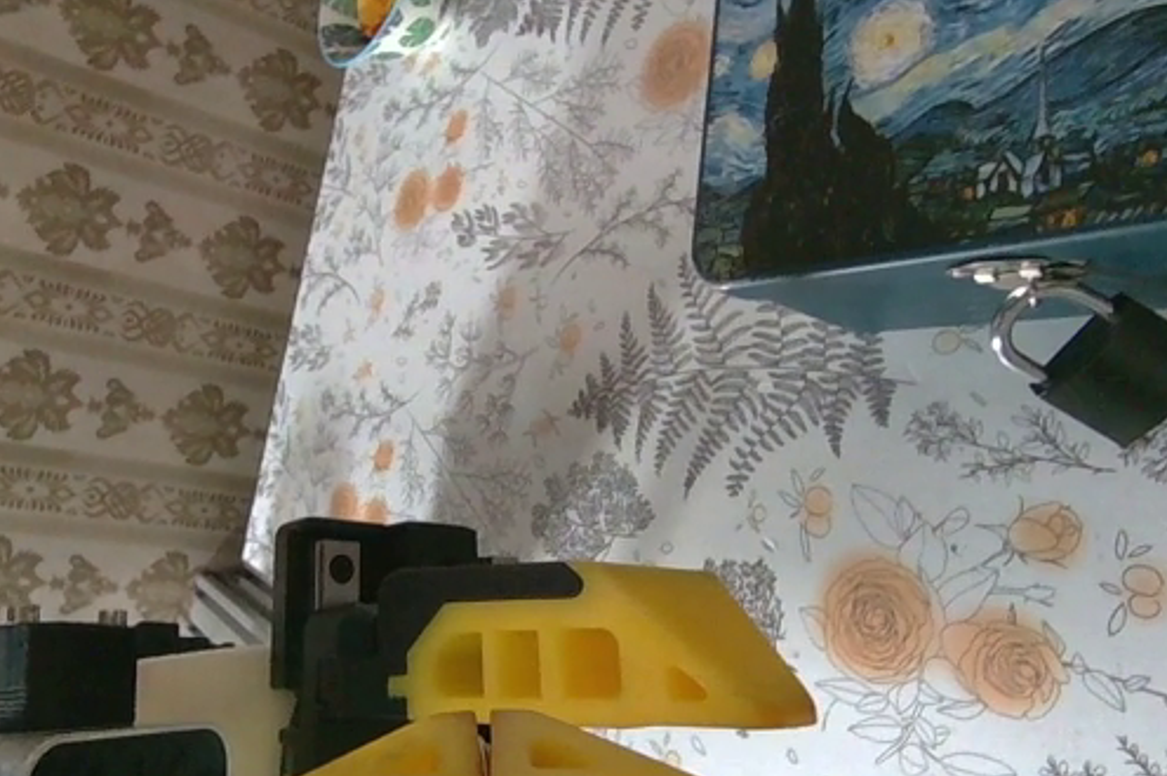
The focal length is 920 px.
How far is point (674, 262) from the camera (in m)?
0.39
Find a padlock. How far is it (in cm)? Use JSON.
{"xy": [1132, 365], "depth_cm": 22.7}
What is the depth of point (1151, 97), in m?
0.19
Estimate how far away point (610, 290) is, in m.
0.42
